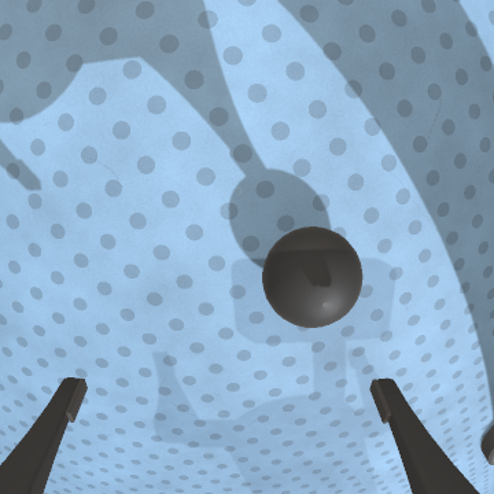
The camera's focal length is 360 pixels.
Query: sideways + vertical offset from gripper axis to the spot at 40,242
Reply in plain English.
Result: In the wrist camera view, aligning the jaws with the spot at 40,242 takes a move of 8.8 centimetres to the left and 1.8 centimetres up.
Query: Specify the displacement of the fingertips to the ball at pixel 312,277, resolved along the gripper's left-right, up-down and forward-back axes. Reply in plain English.
Result: The arm brings its fingertips to the ball at pixel 312,277 by translating the gripper 2.8 centimetres to the right, 2.1 centimetres up and 3.1 centimetres forward.
Query: If the end effector wanted to touch the spot at 369,400, how should it shift along each of its own axes? Reply in plain English.
Result: In the tool frame, the spot at 369,400 is offset from the fingertips by 8.9 centimetres to the right, 8.9 centimetres down and 6.8 centimetres forward.
Query: Determine the axial distance between the fingertips and the spot at 40,242. Reply in plain English.
Result: Along where the gripper points, the separation between its tips and the spot at 40,242 is 6.6 centimetres.
